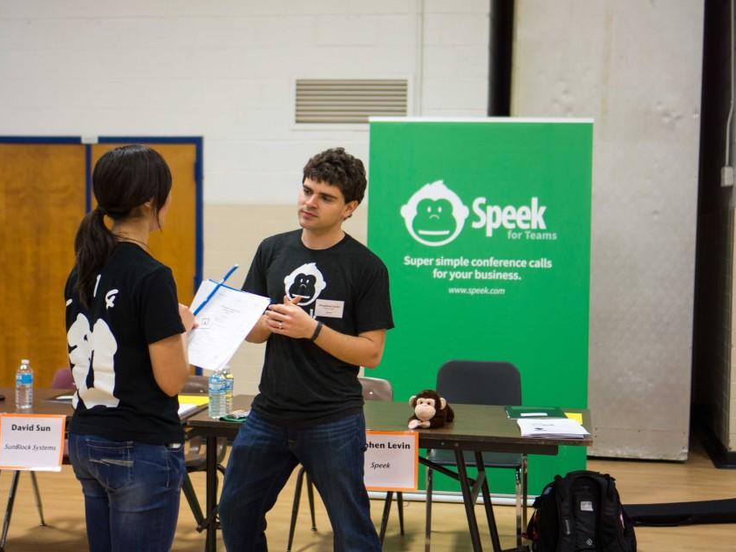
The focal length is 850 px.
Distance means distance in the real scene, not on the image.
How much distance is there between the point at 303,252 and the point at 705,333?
5.36m

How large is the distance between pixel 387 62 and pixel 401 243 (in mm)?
1726

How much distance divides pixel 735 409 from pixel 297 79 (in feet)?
11.8

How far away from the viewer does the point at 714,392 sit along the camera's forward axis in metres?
6.34

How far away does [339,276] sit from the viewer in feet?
7.81

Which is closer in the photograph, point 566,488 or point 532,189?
point 566,488

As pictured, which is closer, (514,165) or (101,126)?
(514,165)

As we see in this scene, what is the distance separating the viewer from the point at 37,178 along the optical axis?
6.03 metres

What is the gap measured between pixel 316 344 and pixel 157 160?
76 cm

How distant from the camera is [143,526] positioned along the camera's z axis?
1.72 m

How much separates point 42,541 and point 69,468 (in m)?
1.25

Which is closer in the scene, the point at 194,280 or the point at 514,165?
the point at 514,165

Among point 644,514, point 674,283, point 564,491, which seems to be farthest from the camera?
point 674,283

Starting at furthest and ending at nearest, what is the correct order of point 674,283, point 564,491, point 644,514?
point 674,283 > point 644,514 > point 564,491

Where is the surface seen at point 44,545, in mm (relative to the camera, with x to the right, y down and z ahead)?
(-1450, 1209, 3793)

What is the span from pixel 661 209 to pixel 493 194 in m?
1.68

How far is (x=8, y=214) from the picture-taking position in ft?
19.9

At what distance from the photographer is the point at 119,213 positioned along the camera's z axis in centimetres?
179

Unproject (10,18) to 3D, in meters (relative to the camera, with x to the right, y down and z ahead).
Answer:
(-2.54, -1.83, 6.00)

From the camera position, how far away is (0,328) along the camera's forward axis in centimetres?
610

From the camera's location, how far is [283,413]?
2342 millimetres

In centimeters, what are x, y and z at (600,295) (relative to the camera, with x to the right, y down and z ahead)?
(155, 13, 568)

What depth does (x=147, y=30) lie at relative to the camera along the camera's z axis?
19.4 ft
